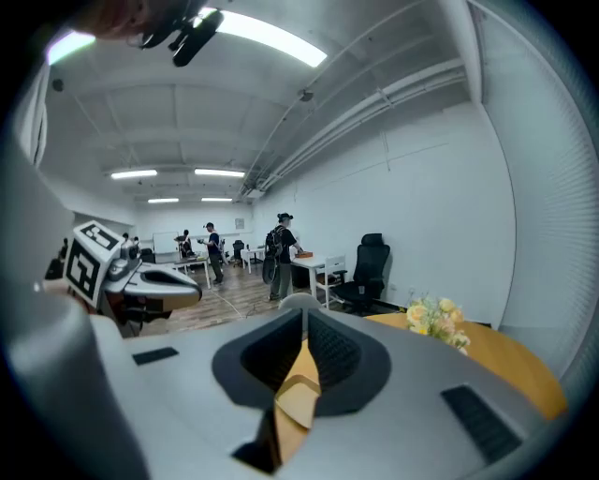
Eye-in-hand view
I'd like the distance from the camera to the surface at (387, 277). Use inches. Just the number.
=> 73.2
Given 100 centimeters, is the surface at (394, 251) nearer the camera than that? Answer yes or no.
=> no
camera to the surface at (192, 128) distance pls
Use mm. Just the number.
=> 2225
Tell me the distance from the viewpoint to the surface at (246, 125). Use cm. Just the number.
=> 257.9
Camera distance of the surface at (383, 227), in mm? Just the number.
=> 1871
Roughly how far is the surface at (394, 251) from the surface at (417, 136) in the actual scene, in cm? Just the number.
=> 158.3
